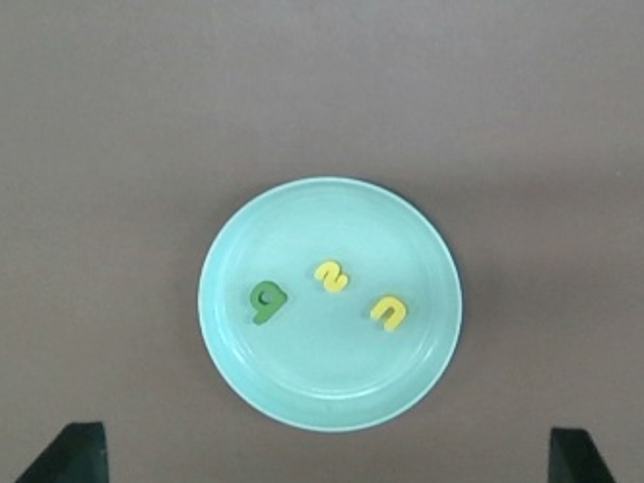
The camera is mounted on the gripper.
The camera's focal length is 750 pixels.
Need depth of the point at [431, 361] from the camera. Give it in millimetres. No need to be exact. About 582 millimetres from the camera.
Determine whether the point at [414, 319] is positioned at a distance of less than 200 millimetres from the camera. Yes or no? No
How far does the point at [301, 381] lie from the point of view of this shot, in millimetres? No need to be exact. Somewhere near 610 millimetres.
